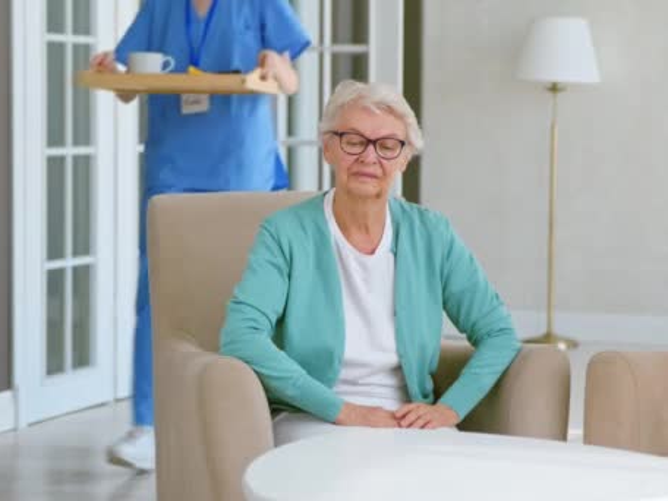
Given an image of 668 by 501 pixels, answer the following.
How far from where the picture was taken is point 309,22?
7892 millimetres

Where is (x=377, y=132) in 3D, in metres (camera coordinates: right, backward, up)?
(0.07, -3.80, 0.20)

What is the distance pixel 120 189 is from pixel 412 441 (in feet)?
15.6

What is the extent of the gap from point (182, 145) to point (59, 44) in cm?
165

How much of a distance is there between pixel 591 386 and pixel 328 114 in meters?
0.66

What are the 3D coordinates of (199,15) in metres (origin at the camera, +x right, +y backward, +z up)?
(-0.35, -5.81, 0.62)

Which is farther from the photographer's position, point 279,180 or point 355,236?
point 279,180

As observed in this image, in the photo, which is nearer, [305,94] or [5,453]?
[5,453]

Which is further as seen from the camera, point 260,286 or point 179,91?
point 179,91

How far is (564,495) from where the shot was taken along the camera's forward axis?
9.02 ft

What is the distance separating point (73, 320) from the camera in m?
7.57

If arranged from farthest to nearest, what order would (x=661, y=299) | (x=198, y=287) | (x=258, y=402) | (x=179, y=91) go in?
(x=661, y=299)
(x=179, y=91)
(x=198, y=287)
(x=258, y=402)

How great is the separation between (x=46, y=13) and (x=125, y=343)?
131 cm

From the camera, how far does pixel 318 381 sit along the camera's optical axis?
3811mm

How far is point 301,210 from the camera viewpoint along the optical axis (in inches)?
155

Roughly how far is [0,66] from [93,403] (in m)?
1.33

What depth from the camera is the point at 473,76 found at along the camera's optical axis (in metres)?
10.4

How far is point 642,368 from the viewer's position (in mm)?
3913

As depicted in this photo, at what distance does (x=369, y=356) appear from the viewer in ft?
12.8

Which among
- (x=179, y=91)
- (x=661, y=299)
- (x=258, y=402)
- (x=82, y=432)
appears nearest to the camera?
(x=258, y=402)

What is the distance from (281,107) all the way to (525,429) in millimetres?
4293

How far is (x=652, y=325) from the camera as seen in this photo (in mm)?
10135

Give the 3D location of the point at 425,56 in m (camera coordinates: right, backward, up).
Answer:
(0.44, -10.51, 0.92)
